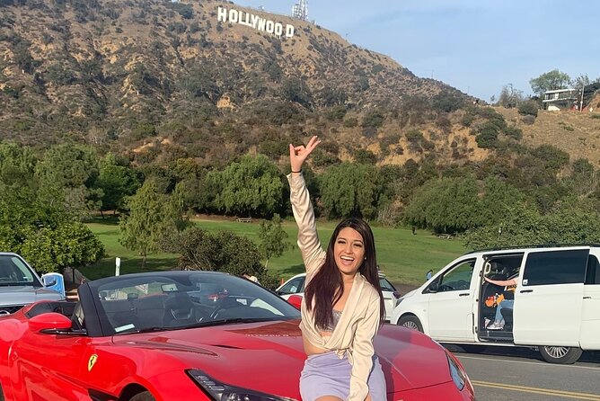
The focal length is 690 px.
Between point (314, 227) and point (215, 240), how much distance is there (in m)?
25.9

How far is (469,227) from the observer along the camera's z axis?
77.3 m

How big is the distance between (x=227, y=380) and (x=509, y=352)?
10997mm

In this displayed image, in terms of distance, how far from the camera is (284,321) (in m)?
5.12

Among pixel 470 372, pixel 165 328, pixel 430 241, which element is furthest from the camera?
pixel 430 241

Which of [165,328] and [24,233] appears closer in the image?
[165,328]

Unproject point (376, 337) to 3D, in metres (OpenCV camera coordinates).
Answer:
(0.52, 0.94, 4.73)

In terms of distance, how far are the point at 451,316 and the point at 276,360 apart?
9535 mm

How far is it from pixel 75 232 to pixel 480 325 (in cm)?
2265

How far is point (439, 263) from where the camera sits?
54.7 m

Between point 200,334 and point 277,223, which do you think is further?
point 277,223

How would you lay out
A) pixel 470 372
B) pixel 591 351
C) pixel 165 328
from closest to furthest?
pixel 165 328, pixel 470 372, pixel 591 351

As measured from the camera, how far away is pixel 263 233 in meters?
42.5

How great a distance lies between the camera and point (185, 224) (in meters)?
48.7

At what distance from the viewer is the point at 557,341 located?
1141 cm

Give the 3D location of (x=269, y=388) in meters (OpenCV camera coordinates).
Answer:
(-0.16, 0.97, 3.58)

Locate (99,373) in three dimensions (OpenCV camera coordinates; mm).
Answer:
(-1248, 1075, 4301)

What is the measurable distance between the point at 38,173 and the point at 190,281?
7915cm

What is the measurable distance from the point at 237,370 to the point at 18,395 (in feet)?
8.90

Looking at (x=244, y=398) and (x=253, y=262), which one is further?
(x=253, y=262)

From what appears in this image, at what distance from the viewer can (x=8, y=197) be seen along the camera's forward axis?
33250mm

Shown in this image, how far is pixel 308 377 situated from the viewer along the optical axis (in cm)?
349

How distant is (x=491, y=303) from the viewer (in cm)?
1270
